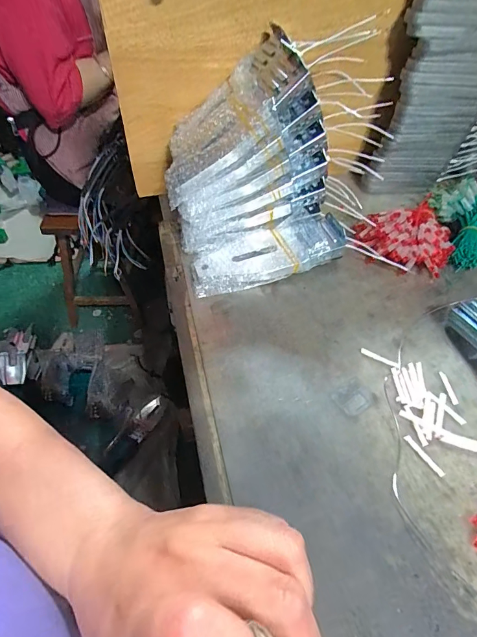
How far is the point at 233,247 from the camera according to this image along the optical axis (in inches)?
17.50

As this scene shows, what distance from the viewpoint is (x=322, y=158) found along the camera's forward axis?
43.0 centimetres

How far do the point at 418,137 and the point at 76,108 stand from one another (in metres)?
0.70

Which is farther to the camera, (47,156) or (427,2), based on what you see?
(47,156)

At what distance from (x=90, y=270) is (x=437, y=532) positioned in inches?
59.19

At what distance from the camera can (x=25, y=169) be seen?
186.1 cm

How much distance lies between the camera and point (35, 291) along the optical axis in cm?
152.0

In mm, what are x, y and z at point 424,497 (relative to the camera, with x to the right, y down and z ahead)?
(147, 141, 294)

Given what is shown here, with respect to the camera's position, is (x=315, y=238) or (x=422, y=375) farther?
(x=315, y=238)

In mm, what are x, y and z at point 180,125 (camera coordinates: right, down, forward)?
(-73, -242, 471)

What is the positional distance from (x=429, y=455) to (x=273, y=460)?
131 mm

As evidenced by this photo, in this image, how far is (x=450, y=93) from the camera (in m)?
0.45

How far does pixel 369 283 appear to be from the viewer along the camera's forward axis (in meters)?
0.44

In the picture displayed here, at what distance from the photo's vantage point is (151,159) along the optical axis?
0.51 m

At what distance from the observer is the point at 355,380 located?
0.36 metres

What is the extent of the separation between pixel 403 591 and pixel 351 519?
5.2cm

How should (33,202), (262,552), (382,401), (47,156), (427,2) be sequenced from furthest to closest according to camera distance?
(33,202) > (47,156) > (427,2) > (382,401) > (262,552)

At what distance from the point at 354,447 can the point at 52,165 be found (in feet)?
3.10

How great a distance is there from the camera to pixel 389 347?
38.4 centimetres

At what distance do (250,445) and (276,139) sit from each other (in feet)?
0.99

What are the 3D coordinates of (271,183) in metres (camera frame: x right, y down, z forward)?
(0.037, -0.153, 0.426)

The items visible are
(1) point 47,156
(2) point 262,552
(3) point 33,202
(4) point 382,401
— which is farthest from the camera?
(3) point 33,202

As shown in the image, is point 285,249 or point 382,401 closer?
point 382,401
